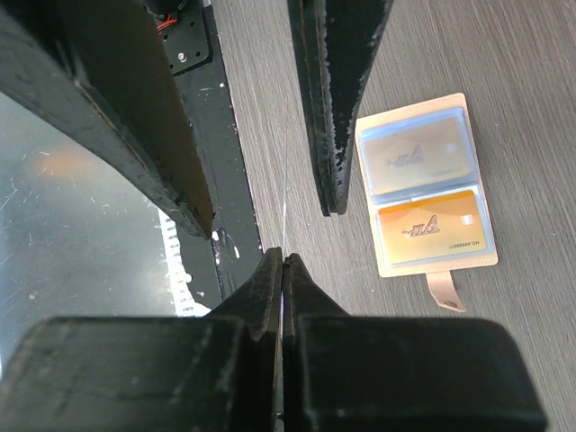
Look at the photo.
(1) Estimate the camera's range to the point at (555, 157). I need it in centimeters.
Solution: 29.7 centimeters, roughly.
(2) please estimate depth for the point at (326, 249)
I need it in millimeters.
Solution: Roughly 364 millimeters.
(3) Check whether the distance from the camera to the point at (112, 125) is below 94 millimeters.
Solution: Yes
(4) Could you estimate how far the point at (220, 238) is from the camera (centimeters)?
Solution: About 40.8 centimeters.
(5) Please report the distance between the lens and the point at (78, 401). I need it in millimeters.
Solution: Somewhere near 30 millimeters.
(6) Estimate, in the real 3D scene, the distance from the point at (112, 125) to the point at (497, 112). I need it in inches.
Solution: approx 13.3 inches
